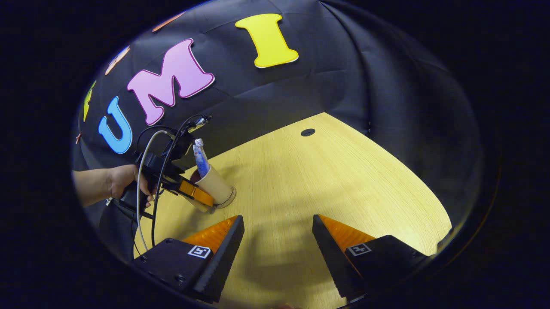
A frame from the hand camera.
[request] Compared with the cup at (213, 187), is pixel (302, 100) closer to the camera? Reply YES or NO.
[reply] NO
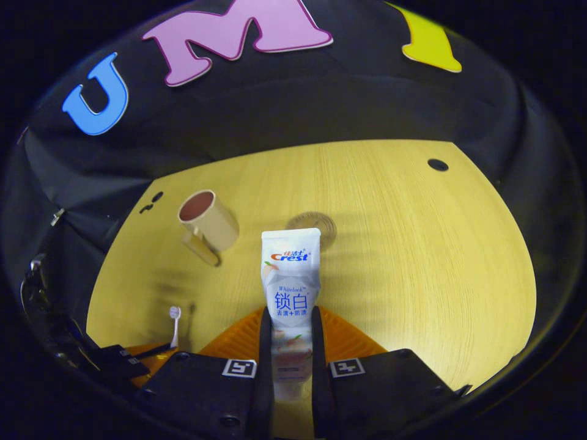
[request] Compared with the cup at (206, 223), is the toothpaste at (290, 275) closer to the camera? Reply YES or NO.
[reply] YES
